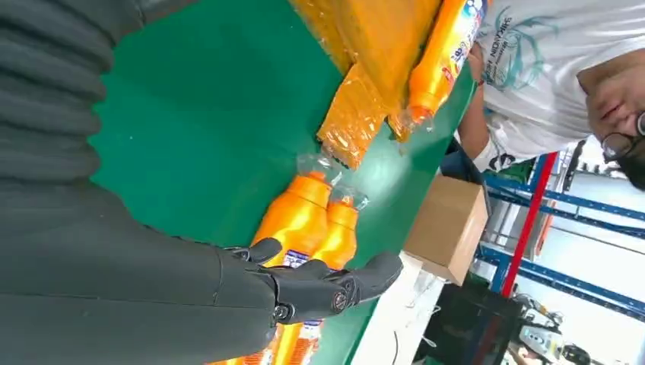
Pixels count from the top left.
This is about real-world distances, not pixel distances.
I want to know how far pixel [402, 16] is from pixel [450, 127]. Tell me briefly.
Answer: Between pixel [402, 16] and pixel [450, 127], the distance is 36.3 cm.
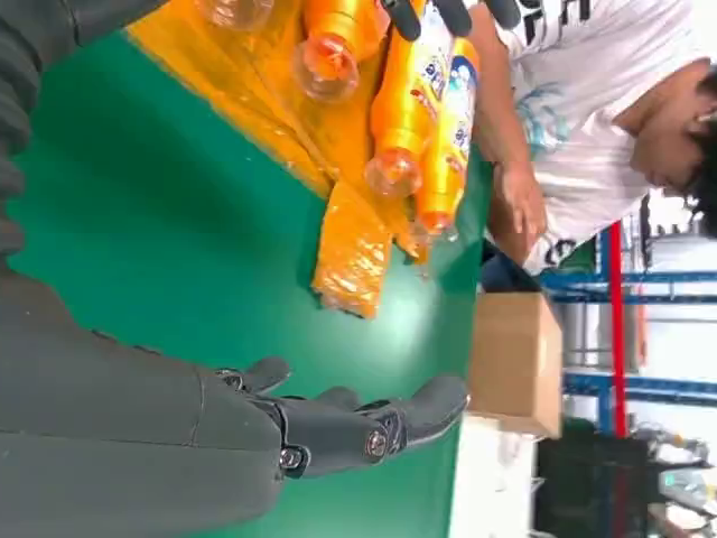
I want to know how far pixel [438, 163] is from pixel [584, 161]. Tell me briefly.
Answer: Between pixel [438, 163] and pixel [584, 161], the distance is 39.5 cm.
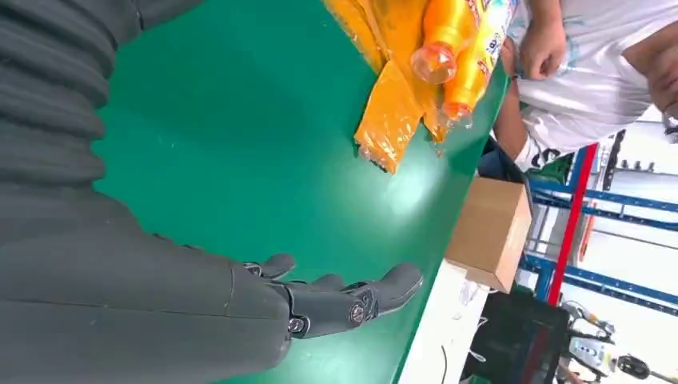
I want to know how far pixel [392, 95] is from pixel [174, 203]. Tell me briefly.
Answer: Between pixel [392, 95] and pixel [174, 203], the distance is 31.8 cm.
